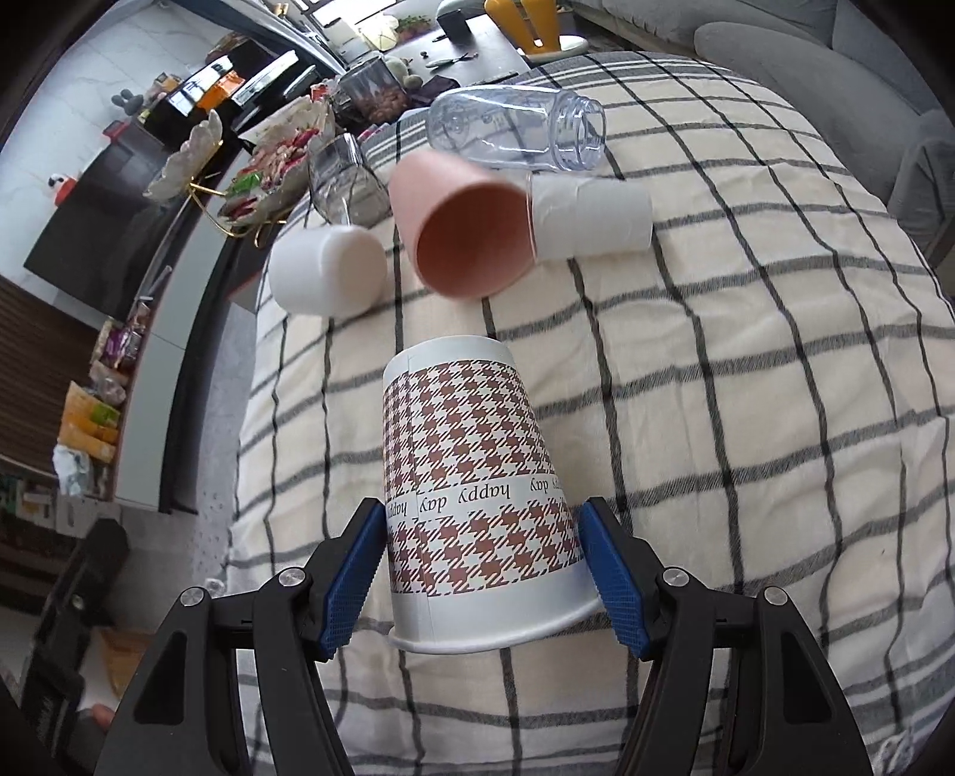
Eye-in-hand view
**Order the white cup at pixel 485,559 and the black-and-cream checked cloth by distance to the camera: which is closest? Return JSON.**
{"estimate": "white cup"}

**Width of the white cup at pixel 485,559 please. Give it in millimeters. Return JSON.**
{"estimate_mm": 52}

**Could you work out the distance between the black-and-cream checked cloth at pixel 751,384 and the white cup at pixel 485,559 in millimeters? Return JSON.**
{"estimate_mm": 147}

